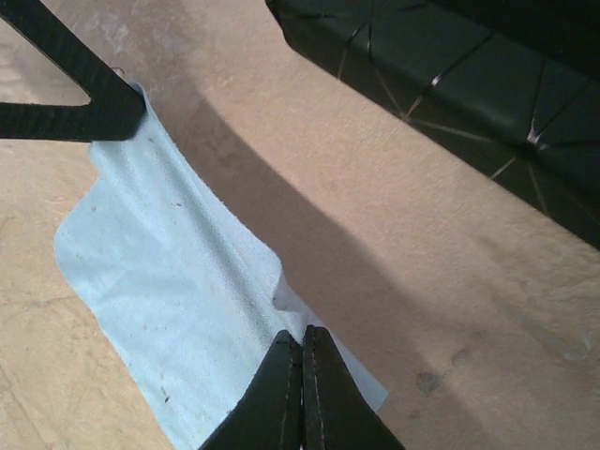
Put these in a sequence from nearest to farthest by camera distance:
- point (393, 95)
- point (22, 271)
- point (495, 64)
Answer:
point (495, 64) < point (393, 95) < point (22, 271)

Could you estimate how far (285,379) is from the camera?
0.07 m

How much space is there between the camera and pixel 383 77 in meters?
0.10

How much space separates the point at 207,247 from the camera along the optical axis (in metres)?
0.12

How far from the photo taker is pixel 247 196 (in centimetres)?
13.3

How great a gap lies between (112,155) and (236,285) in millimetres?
69

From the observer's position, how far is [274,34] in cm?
14.0

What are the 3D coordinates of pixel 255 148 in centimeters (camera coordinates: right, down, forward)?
(-1.6, -2.7, 13.5)

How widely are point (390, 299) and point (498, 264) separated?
0.107ft

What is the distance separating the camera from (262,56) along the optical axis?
140mm

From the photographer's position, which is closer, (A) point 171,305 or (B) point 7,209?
(A) point 171,305

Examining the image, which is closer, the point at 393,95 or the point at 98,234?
the point at 393,95

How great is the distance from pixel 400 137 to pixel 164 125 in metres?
0.09

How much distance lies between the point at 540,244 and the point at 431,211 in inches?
1.21

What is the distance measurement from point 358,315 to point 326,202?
0.04 m

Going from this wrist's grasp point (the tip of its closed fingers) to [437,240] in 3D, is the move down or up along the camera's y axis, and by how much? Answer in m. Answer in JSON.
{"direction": "up", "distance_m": 0.028}

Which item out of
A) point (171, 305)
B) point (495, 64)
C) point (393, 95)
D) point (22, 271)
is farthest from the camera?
point (22, 271)

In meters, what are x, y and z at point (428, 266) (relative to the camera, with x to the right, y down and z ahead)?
(0.039, 0.013, 0.111)

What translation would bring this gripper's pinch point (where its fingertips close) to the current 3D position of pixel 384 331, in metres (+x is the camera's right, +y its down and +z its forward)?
(0.025, 0.000, 0.016)

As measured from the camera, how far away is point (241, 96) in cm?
14.0

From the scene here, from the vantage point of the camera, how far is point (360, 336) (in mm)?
114

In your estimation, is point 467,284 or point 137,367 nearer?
point 467,284

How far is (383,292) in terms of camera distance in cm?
11.4

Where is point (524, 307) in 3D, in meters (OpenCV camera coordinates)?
(0.063, 0.023, 0.102)

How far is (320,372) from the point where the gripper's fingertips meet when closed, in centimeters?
2.7

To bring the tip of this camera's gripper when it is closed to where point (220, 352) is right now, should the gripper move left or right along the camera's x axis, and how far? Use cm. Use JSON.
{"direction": "left", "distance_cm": 2.7}

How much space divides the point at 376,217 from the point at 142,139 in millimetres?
88
